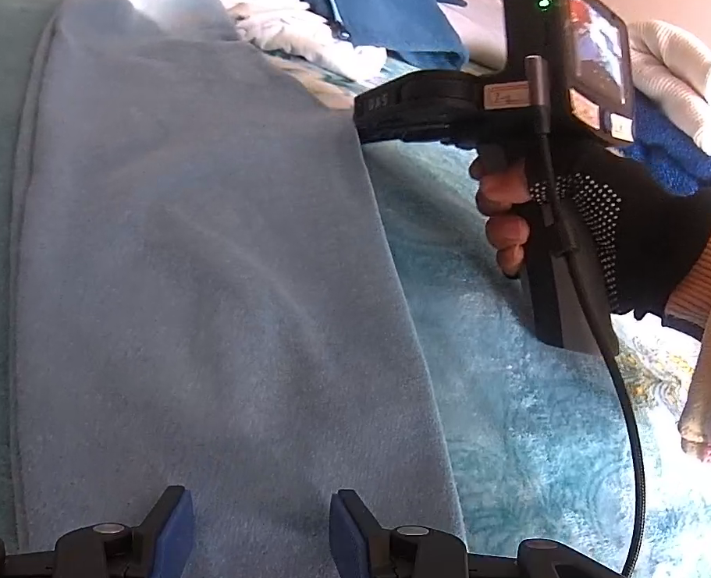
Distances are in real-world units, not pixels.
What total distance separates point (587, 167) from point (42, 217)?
0.758 feet

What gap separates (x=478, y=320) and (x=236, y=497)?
0.543 feet

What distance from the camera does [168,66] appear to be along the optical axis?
36.0cm

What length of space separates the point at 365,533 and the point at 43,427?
96 mm

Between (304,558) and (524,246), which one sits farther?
(524,246)

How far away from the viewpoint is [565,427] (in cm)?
25.4

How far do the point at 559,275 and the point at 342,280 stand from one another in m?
0.110

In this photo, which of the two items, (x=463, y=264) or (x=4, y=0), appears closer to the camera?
(x=463, y=264)

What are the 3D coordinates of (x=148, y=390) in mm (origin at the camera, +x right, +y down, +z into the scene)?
(-63, 31, 169)

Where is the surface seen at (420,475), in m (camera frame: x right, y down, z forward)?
(0.021, 0.057, 0.176)

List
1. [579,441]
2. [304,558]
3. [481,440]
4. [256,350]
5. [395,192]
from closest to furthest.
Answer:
[304,558] < [256,350] < [481,440] < [579,441] < [395,192]

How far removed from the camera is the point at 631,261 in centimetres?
24.3

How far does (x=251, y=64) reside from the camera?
0.399 meters

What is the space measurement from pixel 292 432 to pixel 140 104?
0.225 m

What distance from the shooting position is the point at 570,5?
8.76 inches

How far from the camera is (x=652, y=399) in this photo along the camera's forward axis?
0.998 feet

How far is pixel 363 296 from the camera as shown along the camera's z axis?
23.6 centimetres

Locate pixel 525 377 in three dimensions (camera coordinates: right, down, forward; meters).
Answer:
(0.082, 0.040, 0.268)

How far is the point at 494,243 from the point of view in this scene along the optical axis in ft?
0.986

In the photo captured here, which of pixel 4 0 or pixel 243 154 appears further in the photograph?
pixel 4 0

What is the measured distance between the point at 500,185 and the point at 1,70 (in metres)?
0.312

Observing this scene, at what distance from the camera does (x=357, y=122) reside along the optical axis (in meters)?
0.328

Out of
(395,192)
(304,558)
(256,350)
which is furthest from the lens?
(395,192)
